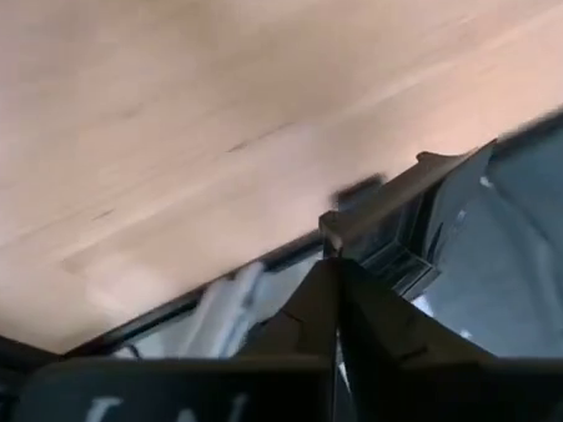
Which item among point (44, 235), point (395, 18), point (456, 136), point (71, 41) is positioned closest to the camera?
point (71, 41)

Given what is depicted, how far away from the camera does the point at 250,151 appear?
0.144 meters

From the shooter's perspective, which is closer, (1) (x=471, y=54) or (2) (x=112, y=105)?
(2) (x=112, y=105)

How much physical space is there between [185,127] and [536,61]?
136 millimetres

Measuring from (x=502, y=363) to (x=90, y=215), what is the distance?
138 mm

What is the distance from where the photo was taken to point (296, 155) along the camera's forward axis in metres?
0.152

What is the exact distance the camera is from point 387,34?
0.406 feet

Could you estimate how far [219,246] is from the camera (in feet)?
0.591

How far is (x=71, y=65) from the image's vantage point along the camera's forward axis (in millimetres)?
104

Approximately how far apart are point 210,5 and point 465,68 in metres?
0.095

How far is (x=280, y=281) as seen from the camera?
204mm

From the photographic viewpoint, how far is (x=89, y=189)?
13.4cm

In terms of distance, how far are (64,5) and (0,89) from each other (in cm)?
2.8

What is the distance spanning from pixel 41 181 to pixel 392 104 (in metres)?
0.120

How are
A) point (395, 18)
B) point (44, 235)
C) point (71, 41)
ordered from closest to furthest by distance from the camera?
point (71, 41), point (395, 18), point (44, 235)

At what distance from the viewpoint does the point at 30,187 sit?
0.127 m

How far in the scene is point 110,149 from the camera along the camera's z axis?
4.95 inches

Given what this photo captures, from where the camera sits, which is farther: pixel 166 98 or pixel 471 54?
pixel 471 54

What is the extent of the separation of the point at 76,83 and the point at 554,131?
20.9 cm

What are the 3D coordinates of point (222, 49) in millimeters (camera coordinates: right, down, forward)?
(-16, -44, 112)

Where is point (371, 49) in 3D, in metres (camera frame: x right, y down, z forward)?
(0.029, -0.051, 0.126)

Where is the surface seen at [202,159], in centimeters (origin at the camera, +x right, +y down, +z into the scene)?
(-2.7, -1.8, 14.0)
